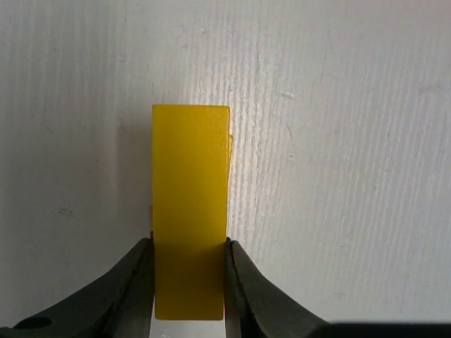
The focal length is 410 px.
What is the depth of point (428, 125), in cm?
21.3
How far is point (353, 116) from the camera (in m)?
0.207
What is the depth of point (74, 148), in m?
0.190
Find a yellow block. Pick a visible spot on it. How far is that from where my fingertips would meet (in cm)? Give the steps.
Where the fingertips would meet: pixel (190, 248), depth ≈ 14.9 cm
Yellow block: pixel (190, 134), depth ≈ 12.9 cm
Ahead = object depth - fingertip depth = 12.9 - 14.9 = -2.0 cm
Right of the fingertips ≈ 0.1 cm
Down from the fingertips ≈ -3.8 cm
Straight-line distance = √(ahead² + right² + down²) = √((-2.0)² + 0.1² + (-3.8)²) = 4.3 cm
